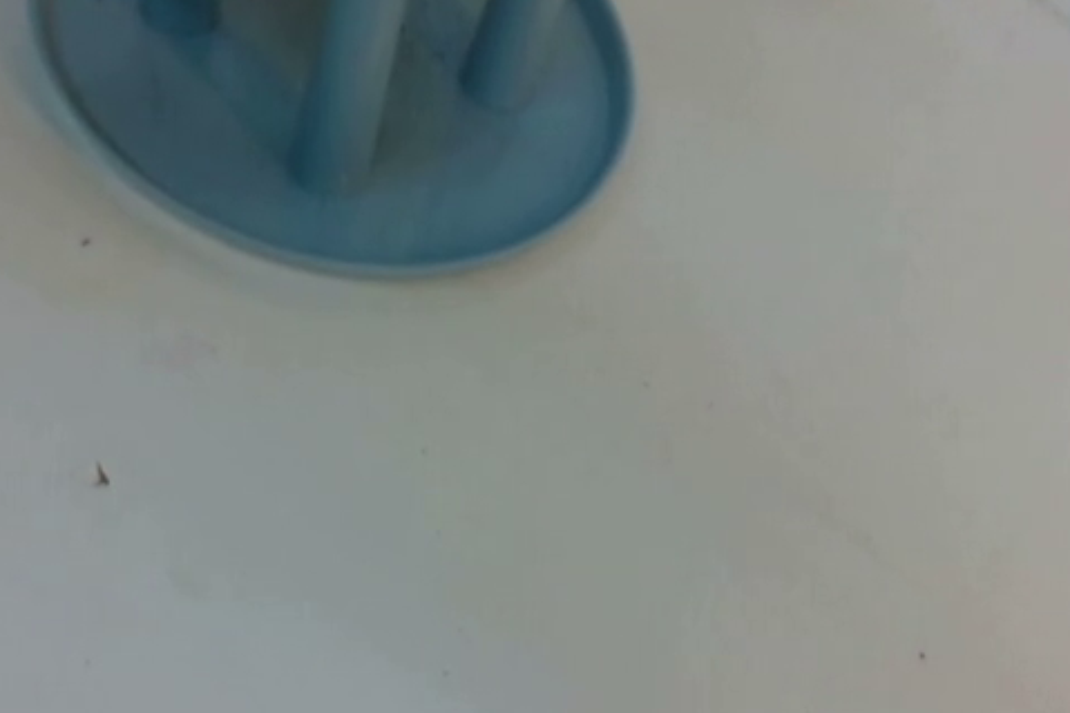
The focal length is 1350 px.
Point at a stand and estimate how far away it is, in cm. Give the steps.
Pixel: (380, 186)
Opposite edges: (83, 132), (626, 132)
Size in pixels = 626 − 83 = 543 px
Physical size ≈ 17.1 cm
Distance from the camera = focal length × physical size / size in pixels = 1350 × 17.1 / 543 = 42.5 cm
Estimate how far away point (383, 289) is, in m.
0.392
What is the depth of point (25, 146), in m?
0.382
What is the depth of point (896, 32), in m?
0.501
